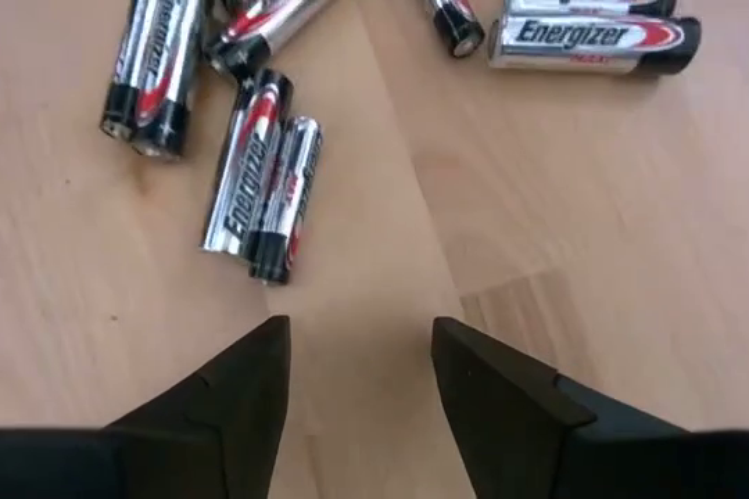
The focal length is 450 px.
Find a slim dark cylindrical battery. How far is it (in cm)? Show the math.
Pixel: (176, 39)
Opposite edges: (145, 73), (194, 81)
Span in the image = √((194 - 145)² + (81 - 73)²) = 50 px
True span ≈ 1.2 cm
Depth = focal length · true span / span in the image = 450 · 1.2 / 50 = 10.8 cm
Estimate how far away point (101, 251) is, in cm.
11.7
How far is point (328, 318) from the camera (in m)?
0.111
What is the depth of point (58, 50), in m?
0.127
